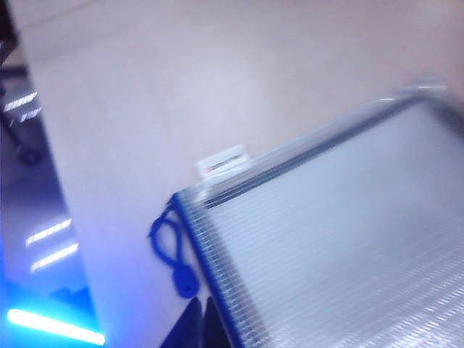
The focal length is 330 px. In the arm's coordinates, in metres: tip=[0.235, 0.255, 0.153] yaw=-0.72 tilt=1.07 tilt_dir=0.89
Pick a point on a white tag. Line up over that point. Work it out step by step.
White tag: pixel (234, 157)
Where the gripper would land: (237, 333)
Gap right in the image ≈ -0.004 m
Gap up in the image ≈ 0.126 m
Image right, in the arm's axes = (cos(yaw), sin(yaw)) = (cos(-0.72), sin(-0.72)) = (0.752, -0.659)
Image up, in the arm's axes = (-sin(yaw), cos(yaw)) = (0.659, 0.752)
Move = gap right × image right + gap up × image up = -0.004 × (0.752, -0.659) + 0.126 × (0.659, 0.752) = (0.080, 0.097) m
Goal = tip + move = (0.235, 0.255) + (0.080, 0.097) = (0.315, 0.352) m
Distance to move = √(0.080² + 0.097²) = 0.126 m
Lined up to begin with (within 0.02 m)? 0.126 ≥ 0.02, so no
